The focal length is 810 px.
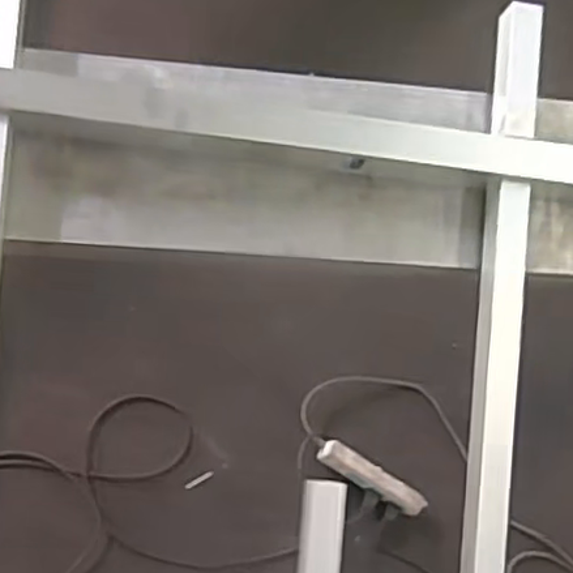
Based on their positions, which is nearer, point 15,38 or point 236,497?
point 15,38

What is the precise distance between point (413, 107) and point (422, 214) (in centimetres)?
9.0

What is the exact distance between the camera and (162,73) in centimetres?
67.4

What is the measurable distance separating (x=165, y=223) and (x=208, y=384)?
0.608 meters

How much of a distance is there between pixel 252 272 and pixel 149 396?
0.245 meters

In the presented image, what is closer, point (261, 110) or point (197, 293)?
point (261, 110)

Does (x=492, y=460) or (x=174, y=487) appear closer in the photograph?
(x=492, y=460)

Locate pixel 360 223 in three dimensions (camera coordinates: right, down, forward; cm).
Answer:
(5.9, -4.7, 68.1)

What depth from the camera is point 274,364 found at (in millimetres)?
1214

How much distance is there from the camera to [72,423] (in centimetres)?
120.9

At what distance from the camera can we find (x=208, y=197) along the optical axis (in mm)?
656

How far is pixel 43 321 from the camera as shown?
120.6 centimetres

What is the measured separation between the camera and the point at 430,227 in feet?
2.271

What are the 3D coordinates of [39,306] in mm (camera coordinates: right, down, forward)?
(-369, 32, 1203)

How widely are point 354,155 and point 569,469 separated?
79.7cm

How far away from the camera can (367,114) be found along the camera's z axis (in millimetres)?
702

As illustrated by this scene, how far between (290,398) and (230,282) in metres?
0.195

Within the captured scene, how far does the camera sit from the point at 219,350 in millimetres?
1222

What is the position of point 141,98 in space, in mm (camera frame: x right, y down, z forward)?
(-109, -136, 633)

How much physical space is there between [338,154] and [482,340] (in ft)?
0.617

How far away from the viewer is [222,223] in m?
0.650
